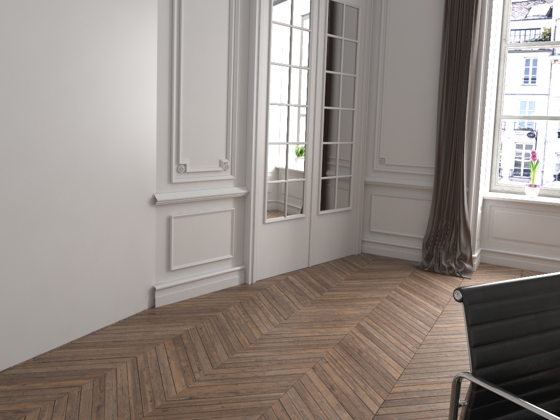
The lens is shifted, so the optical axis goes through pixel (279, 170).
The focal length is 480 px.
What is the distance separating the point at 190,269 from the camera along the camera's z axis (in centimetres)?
369

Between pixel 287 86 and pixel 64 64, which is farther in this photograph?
pixel 287 86

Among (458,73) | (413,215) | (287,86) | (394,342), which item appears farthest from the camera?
(413,215)

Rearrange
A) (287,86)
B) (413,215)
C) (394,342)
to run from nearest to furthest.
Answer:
(394,342), (287,86), (413,215)

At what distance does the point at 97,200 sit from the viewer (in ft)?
9.79

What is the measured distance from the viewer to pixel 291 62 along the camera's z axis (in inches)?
164

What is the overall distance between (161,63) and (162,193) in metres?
0.91

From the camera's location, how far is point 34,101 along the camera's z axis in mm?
2578

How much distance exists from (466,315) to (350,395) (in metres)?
1.40

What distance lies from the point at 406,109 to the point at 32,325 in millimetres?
3738

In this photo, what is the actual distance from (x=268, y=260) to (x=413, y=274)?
4.46 feet

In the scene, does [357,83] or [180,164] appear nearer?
[180,164]

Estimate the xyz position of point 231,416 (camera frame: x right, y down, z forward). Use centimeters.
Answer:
(-22, 112, 220)

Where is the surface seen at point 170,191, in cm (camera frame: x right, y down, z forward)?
(-79, 15, 350)

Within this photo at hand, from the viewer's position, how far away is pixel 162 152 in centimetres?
342

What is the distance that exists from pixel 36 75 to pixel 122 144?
2.30 feet

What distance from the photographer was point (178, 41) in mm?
3436

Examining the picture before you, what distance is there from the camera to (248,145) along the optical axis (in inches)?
155

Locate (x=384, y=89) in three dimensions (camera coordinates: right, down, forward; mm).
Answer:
(1069, -834, 4959)

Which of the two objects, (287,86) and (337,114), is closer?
(287,86)

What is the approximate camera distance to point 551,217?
15.1ft

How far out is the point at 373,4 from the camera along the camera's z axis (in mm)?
4966

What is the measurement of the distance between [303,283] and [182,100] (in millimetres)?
1817
